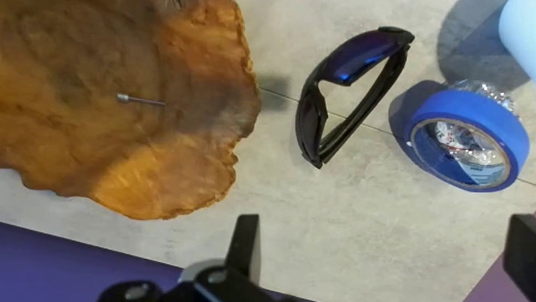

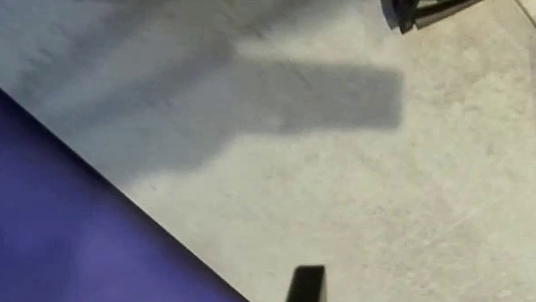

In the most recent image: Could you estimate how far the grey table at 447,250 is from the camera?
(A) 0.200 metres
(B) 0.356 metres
B
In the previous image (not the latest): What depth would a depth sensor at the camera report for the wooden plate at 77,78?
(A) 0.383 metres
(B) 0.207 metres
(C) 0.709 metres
A
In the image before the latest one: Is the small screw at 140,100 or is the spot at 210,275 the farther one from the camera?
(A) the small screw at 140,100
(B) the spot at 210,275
A
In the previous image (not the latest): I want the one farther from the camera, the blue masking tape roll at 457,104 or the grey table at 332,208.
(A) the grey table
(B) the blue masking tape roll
A
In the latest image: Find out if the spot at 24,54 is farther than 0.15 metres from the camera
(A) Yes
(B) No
A
